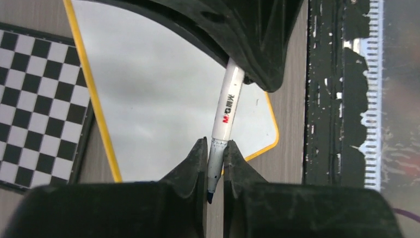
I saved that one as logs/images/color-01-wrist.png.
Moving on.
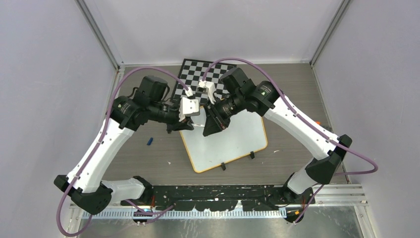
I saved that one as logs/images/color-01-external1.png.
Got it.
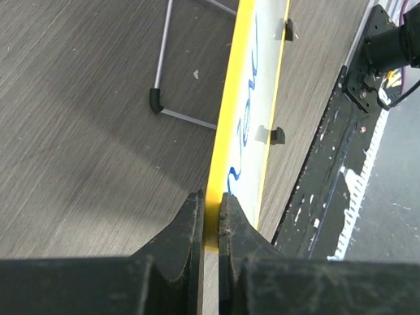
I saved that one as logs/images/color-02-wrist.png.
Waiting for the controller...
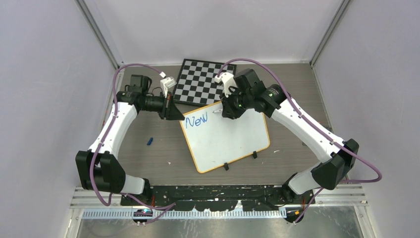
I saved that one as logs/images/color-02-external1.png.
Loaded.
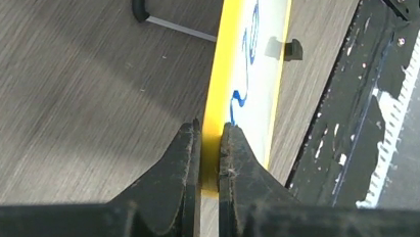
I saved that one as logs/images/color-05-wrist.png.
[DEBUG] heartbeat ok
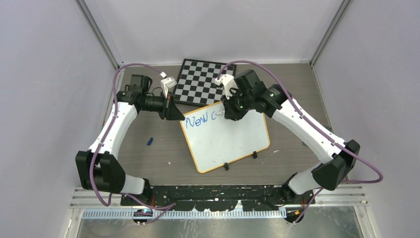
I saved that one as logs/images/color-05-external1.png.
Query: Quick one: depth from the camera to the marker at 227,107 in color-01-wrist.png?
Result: 12cm.
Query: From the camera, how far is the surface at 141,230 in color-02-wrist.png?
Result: 35cm.
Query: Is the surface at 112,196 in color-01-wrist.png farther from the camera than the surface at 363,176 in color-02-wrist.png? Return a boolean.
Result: False
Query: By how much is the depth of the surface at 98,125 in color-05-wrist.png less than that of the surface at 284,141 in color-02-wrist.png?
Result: 12cm.
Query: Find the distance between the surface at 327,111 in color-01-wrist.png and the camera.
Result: 42cm.
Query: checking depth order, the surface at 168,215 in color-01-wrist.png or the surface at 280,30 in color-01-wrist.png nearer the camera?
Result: The surface at 168,215 in color-01-wrist.png.
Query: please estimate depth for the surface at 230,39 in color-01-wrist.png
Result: 10cm.
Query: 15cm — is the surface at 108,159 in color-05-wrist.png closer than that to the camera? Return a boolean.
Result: False
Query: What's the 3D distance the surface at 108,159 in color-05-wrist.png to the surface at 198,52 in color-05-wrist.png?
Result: 12cm.
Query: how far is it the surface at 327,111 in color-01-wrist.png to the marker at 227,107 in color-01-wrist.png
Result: 36cm.
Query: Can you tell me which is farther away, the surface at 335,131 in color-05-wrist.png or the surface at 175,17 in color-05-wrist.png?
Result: The surface at 335,131 in color-05-wrist.png.
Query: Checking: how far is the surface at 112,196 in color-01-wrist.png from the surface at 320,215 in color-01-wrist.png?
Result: 3cm.
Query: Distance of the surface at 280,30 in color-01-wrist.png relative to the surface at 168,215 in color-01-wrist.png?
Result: 11cm.
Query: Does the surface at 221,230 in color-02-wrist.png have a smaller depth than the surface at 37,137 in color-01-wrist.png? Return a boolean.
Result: True
